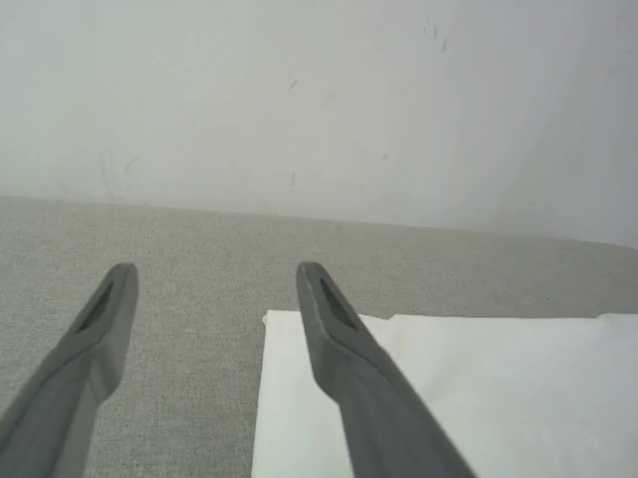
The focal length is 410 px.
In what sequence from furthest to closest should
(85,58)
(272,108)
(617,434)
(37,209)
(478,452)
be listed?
(272,108) → (85,58) → (37,209) → (617,434) → (478,452)

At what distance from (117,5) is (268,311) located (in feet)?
1.27

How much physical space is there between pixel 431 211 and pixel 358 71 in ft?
0.89

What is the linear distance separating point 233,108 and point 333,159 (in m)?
0.16

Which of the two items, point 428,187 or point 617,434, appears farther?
point 428,187

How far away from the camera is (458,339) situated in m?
0.33

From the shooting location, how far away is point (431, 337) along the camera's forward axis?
326mm

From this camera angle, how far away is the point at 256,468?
7.95 inches

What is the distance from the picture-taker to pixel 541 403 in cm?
29.9

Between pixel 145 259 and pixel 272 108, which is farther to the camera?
pixel 272 108

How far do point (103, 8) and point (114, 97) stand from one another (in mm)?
105

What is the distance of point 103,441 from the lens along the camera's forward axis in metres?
0.19

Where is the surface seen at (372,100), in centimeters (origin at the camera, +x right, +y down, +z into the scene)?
(7.1, -18.6, 56.9)

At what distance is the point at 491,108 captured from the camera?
0.62 m

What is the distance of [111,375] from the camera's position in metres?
0.08

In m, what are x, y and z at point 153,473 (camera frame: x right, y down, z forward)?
(-0.077, 0.112, 0.187)

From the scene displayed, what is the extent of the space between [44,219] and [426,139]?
511 mm

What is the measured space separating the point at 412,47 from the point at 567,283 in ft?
1.05

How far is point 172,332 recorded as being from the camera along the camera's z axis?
0.862 ft

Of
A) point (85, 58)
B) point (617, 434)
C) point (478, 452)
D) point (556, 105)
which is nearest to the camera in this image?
point (478, 452)

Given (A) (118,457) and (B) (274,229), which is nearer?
(A) (118,457)

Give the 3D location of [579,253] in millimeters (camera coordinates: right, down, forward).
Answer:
(302, 16, 549)

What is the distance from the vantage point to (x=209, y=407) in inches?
8.85
